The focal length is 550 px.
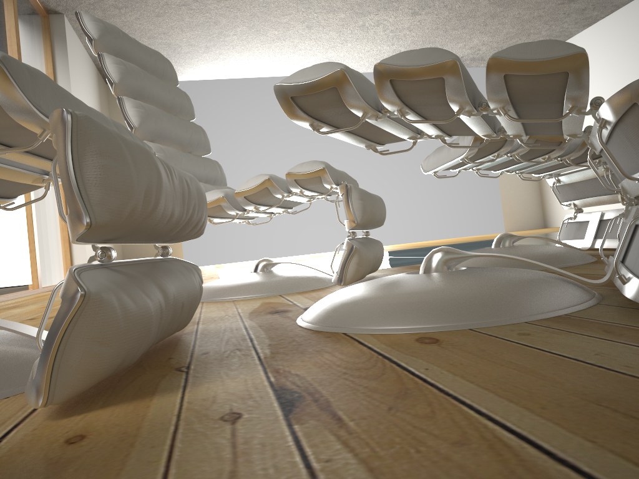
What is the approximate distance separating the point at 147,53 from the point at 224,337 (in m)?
1.45

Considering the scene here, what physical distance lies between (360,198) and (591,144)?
2.15ft

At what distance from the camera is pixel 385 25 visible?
6.10 metres

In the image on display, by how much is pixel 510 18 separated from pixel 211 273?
457 cm

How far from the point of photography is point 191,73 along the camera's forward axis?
6999 millimetres

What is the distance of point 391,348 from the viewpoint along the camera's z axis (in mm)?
696

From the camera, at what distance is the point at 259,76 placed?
292 inches

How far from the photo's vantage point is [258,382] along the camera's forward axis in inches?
23.5

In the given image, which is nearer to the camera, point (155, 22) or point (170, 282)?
point (170, 282)

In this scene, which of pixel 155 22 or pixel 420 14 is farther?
pixel 420 14

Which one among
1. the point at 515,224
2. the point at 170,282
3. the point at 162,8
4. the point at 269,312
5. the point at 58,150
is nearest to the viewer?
the point at 58,150

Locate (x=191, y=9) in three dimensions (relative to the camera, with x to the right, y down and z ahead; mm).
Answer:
(-1202, -2006, 5185)

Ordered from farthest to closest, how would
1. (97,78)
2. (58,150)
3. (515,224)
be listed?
1. (515,224)
2. (97,78)
3. (58,150)

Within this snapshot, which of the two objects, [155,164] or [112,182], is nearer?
[112,182]

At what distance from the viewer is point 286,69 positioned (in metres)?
7.26

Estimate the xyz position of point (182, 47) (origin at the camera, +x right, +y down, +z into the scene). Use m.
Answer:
(-1.51, -1.94, 6.11)

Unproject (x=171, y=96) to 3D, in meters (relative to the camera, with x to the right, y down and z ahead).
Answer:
(-0.55, -0.47, 2.06)

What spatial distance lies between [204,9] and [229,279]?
4142 mm

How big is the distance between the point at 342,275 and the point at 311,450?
1.18m

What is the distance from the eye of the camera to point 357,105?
879mm

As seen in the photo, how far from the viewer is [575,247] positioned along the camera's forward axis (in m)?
1.82

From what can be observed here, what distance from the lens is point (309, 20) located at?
5739mm

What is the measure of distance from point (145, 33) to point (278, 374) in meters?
5.69
